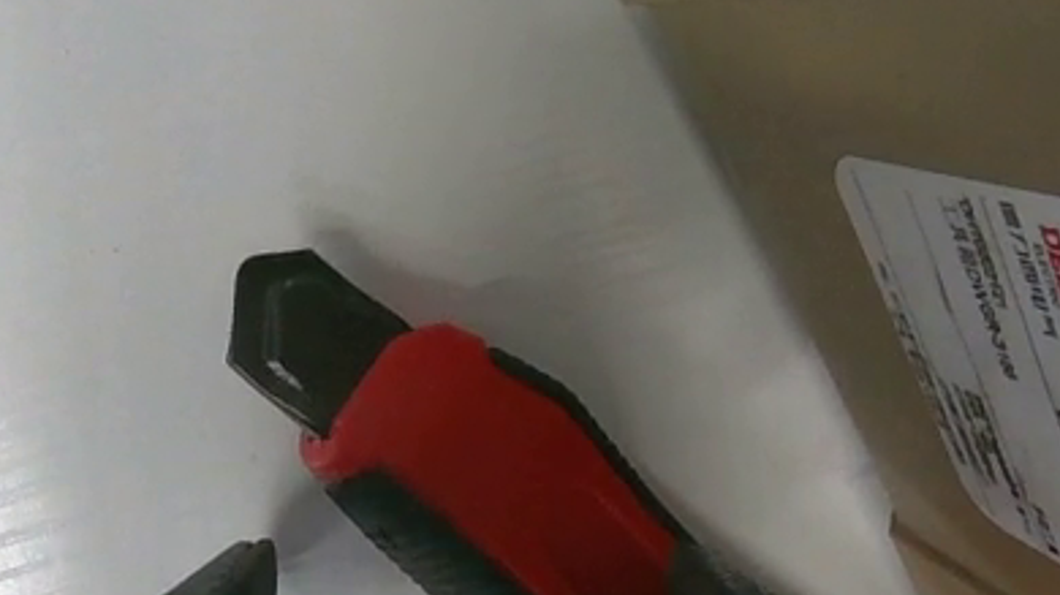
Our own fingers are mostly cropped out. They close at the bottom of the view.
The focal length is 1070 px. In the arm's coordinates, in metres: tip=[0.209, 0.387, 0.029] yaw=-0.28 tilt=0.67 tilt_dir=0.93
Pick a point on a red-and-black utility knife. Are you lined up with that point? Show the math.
Red-and-black utility knife: pixel (457, 455)
Spot straight below the gripper: (465, 567)
Offset right in the image ≈ -0.004 m
Offset up in the image ≈ 0.020 m
Image right, in the arm's axes = (cos(yaw), sin(yaw)) = (cos(-0.28), sin(-0.28)) = (0.961, -0.276)
Image up, in the arm's axes = (-sin(yaw), cos(yaw)) = (0.276, 0.961)
Move = offset right × image right + offset up × image up = -0.004 × (0.961, -0.276) + 0.020 × (0.276, 0.961) = (0.002, 0.020) m
Goal = tip + move = (0.209, 0.387) + (0.002, 0.020) = (0.211, 0.407) m
Length of the move = √(0.002² + 0.020²) = 0.02010 m
Lined up (within 0.02 m)? 0.02010 ≥ 0.02, so no
